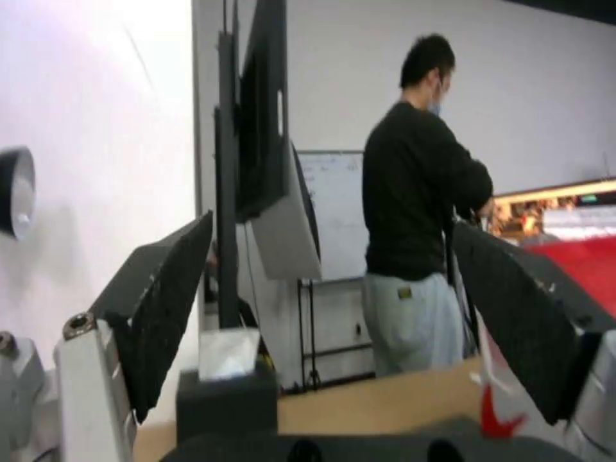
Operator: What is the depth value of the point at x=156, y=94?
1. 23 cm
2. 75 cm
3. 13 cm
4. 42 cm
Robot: 2. 75 cm
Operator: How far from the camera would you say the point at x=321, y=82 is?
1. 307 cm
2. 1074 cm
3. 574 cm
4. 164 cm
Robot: 1. 307 cm
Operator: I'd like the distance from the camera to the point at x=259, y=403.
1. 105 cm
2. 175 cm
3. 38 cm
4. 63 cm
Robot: 4. 63 cm
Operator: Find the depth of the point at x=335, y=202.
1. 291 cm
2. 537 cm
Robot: 1. 291 cm
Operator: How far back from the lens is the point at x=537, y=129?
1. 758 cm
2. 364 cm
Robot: 2. 364 cm
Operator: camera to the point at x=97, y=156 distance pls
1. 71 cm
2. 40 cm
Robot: 1. 71 cm
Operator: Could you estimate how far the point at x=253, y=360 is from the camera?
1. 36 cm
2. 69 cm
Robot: 2. 69 cm
